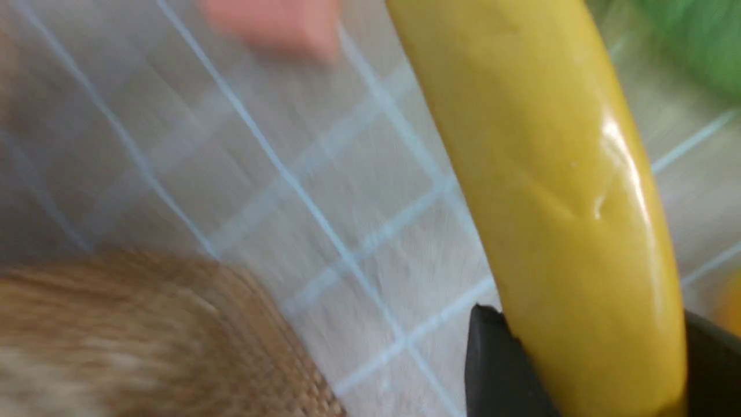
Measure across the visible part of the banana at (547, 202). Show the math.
Physical size ~ 3.2 cm
Endpoints: (478, 229), (650, 164)
Apparent size = sqrt((650 - 478)**2 + (229 - 164)**2) = 184 px
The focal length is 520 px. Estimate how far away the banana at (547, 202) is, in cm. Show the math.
Distance = focal length * physical size / apparent size = 520 * 3.2 / 184 = 9.0 cm
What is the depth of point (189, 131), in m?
0.223
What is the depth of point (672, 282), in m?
0.085
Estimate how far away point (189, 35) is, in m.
0.215
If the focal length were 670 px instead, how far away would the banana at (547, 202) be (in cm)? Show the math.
Distance = focal length * physical size / apparent size = 670 * 3.2 / 184 = 11.7 cm
